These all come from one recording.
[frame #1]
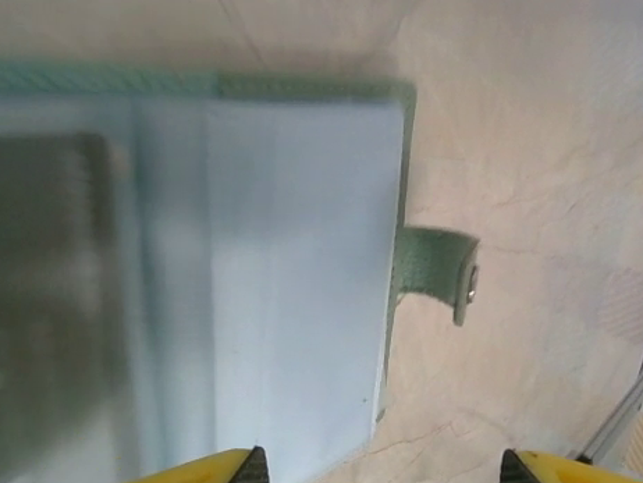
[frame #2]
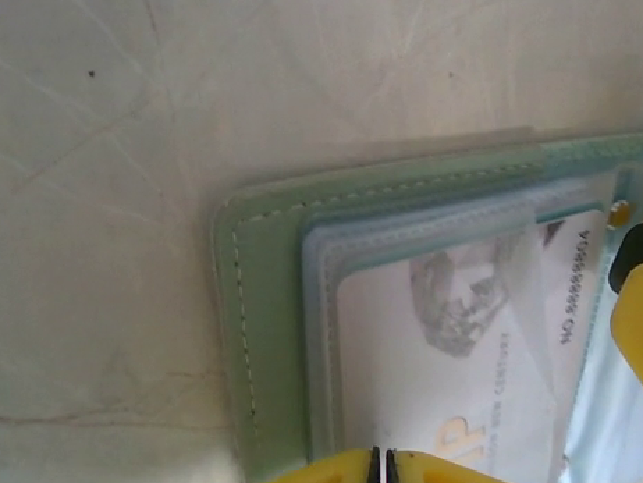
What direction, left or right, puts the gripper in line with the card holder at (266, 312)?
Left
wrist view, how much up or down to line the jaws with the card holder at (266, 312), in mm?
Up: 30 millimeters
